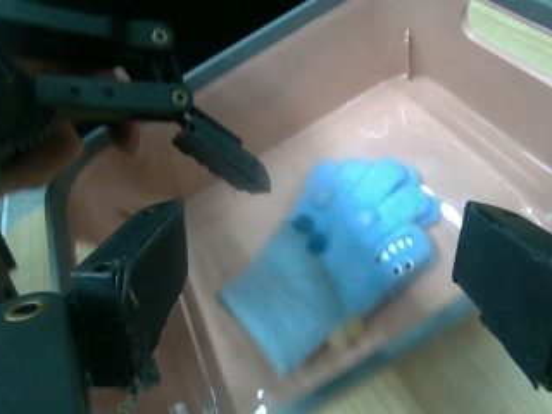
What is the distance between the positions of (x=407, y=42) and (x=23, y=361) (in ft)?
0.912

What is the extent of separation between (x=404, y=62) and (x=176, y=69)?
19.7 centimetres

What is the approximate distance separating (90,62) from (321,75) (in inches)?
6.58

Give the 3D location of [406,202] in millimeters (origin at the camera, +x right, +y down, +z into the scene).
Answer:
(75, -2, 213)

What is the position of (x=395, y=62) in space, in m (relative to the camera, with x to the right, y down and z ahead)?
(0.089, -0.107, 0.275)

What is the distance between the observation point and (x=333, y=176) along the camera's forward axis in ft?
0.758

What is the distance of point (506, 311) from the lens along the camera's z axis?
3.11 inches

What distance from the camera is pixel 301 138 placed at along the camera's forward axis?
0.936 ft

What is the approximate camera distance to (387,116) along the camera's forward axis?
271 mm

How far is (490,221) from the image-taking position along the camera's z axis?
0.084m

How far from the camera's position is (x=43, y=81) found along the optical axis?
117 mm

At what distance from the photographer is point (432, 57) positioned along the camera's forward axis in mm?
257

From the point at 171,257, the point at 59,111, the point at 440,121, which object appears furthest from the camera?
the point at 440,121

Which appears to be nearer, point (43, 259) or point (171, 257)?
point (171, 257)

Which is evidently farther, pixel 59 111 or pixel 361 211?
pixel 361 211

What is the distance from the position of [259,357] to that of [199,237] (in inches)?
3.79

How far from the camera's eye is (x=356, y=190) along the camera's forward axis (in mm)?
220

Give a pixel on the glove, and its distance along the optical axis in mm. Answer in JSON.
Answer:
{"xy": [342, 250], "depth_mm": 202}
